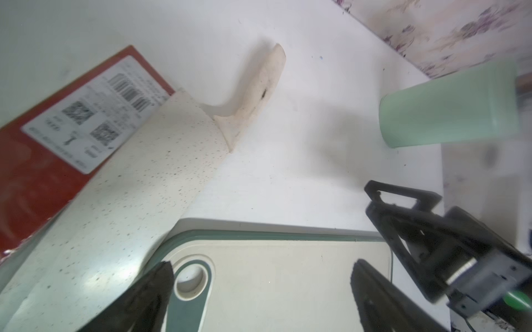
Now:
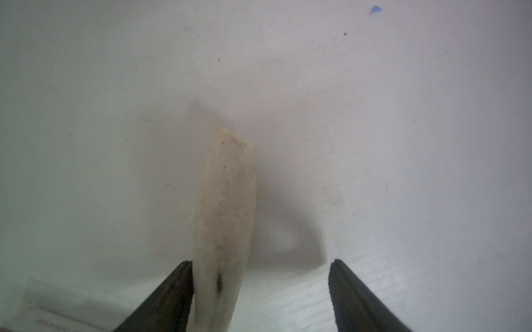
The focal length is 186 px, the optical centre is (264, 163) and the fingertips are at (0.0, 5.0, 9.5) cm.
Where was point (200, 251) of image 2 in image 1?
[260, 78]
